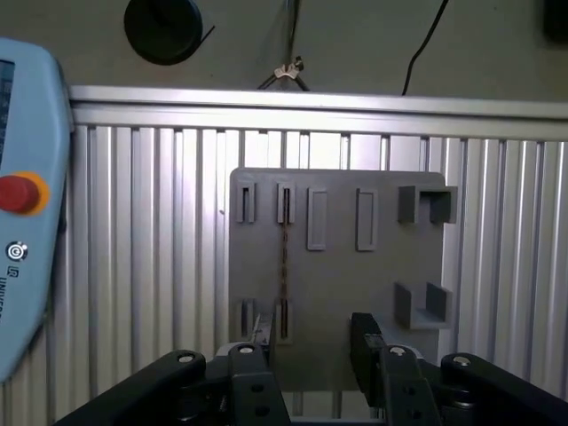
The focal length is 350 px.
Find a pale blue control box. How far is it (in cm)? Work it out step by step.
Position in the image: (36, 124)
Opposite edges: (35, 46), (35, 331)
Span in pixels = 331 - 46 = 285 px
True span: about 24.2 cm
Depth = focal length * true span / span in pixels = 350 * 24.2 / 285 = 29.7 cm
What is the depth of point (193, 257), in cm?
33.5
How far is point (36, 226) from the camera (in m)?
0.293
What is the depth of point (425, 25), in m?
1.130
